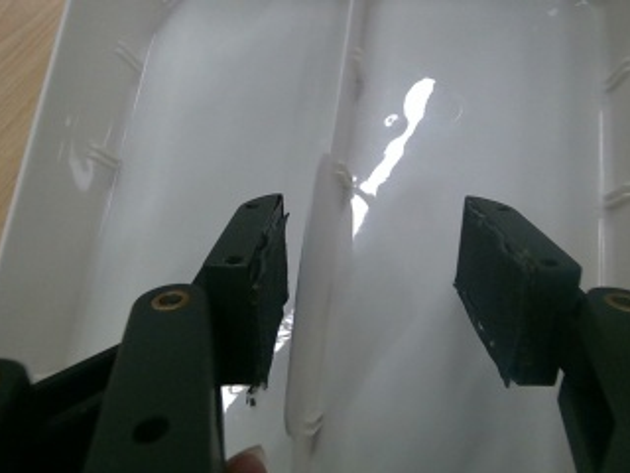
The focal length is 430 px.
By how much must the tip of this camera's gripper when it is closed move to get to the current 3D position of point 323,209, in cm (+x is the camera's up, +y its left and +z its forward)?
(0.4, 1.0, 3.3)

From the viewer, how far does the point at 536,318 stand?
73 mm

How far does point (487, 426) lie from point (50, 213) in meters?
0.144

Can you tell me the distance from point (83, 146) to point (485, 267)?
0.428ft

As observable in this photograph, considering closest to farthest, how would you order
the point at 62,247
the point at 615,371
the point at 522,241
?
1. the point at 615,371
2. the point at 522,241
3. the point at 62,247

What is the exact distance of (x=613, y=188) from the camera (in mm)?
122

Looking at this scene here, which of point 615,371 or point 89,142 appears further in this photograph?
point 89,142

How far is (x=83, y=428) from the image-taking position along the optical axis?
6.9cm

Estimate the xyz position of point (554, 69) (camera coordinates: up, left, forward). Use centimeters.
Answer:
(5.5, -7.8, 13.4)

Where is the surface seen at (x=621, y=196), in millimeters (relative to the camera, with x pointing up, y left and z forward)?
(12, -89, 118)

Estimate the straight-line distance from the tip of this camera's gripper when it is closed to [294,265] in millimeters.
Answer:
39

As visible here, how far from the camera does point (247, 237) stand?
8.7 cm

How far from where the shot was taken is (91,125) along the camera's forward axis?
0.147 m

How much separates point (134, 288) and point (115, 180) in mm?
40

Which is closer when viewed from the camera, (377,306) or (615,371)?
(615,371)

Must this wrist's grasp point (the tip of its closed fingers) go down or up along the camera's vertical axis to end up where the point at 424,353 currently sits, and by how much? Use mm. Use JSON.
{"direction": "down", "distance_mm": 39}

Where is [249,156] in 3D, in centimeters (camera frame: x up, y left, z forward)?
(2.7, 2.2, 14.9)

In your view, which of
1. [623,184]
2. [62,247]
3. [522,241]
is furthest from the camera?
[62,247]

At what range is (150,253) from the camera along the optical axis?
149mm

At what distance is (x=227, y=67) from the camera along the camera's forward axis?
0.517 feet

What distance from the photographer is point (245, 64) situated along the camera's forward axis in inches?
6.16

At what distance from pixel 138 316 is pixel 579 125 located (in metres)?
0.135

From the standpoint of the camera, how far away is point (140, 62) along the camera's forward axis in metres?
0.165

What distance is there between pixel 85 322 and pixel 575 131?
171mm

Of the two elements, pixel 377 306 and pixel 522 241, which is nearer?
pixel 522 241

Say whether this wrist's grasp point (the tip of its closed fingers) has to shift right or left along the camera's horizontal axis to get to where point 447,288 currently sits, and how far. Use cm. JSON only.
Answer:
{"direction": "right", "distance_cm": 2.8}

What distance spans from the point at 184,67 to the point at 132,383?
13.3 centimetres
